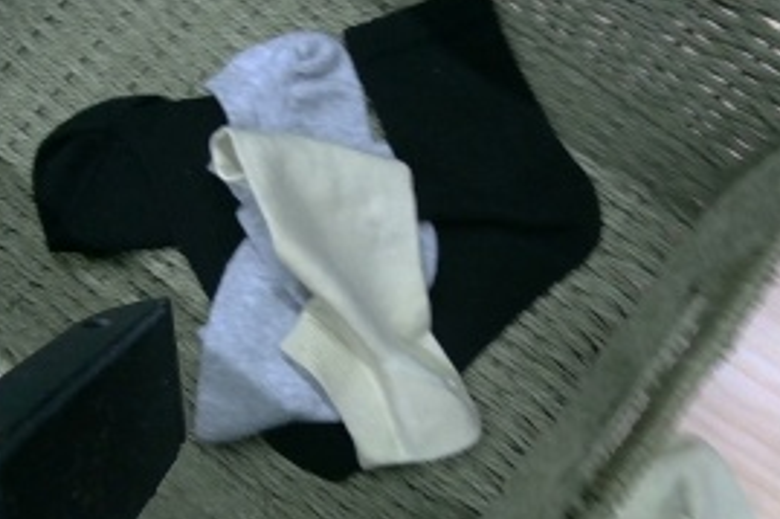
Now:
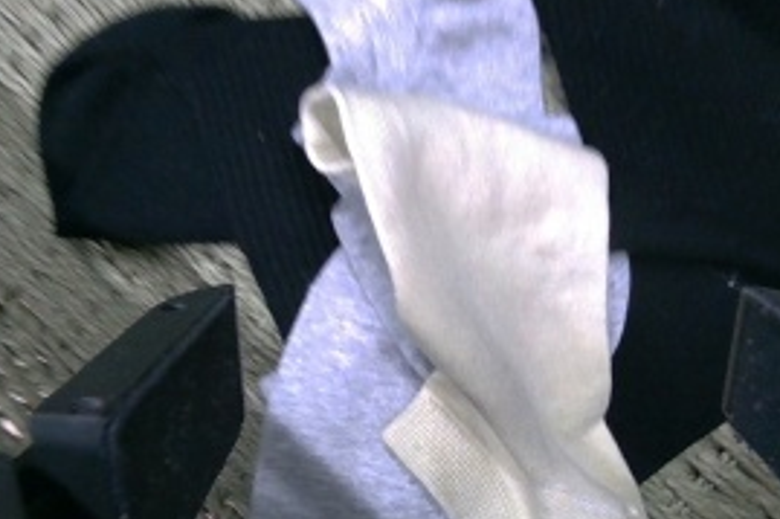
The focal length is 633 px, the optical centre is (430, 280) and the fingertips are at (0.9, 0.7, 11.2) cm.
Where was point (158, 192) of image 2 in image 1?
[119, 217]
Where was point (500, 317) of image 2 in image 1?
[348, 264]
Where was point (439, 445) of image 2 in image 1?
[317, 346]
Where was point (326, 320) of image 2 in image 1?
[238, 279]
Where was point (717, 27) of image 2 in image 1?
[471, 83]
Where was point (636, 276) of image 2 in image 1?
[440, 236]
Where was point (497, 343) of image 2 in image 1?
[348, 280]
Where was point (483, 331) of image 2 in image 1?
[338, 273]
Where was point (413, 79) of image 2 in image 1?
[284, 129]
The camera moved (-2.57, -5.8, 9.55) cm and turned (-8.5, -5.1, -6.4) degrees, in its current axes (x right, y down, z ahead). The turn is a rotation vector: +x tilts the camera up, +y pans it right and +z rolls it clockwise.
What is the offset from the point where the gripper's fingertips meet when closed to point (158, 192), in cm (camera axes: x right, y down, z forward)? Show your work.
Match in image 1: (119, 217)
Lens distortion: small
With the camera's turn undone = (119, 217) rotated by (8.5, 5.1, 6.4) degrees = (192, 93)
Disparity in y = 93 - 192 = -99 px
Pixels from centre = 93 - 280 = -187 px
Depth = (focal length * move down - pixels from centre * move ahead) / disparity = (633 * (-5.8) - (-187) * 9.55) / (-99) = (-3671.4 - (-1785.85)) / (-99) = -1885.55 / (-99) = 19.0 cm
Right of the camera = (x - centre x) * depth / focal length = (158 - 430) * 19.0 / 633 = -8.2 cm
Down from the camera = (y - centre y) * depth / focal length = (192 - 280) * 19.0 / 633 = -2.6 cm
Offset = (right, down, depth) - fingertips = (-8.2, -2.6, 19.0) - (0.9, 0.7, 11.2) = (-9.1, -3.3, 7.8) cm
Between the fingers? no
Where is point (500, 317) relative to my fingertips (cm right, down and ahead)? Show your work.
Match in image 1: (348, 264)
Lens distortion: small
With the camera's turn undone = (348, 264) rotated by (8.5, 5.1, 6.4) degrees = (412, 164)
Disparity in y = 164 - 317 = -153 px
Pixels from centre = 164 - 280 = -116 px
Depth = (focal length * move down - pixels from centre * move ahead) / disparity = (633 * (-5.8) - (-116) * 9.55) / (-153) = (-3671.4 - (-1107.8)) / (-153) = -2563.6 / (-153) = 16.8 cm
Right of the camera = (x - centre x) * depth / focal length = (500 - 430) * 16.8 / 633 = 1.9 cm
Down from the camera = (y - centre y) * depth / focal length = (317 - 280) * 16.8 / 633 = 1.0 cm
Offset = (right, down, depth) - fingertips = (1.9, 1.0, 16.8) - (0.9, 0.7, 11.2) = (1.0, 0.3, 5.6) cm
Between the fingers? no
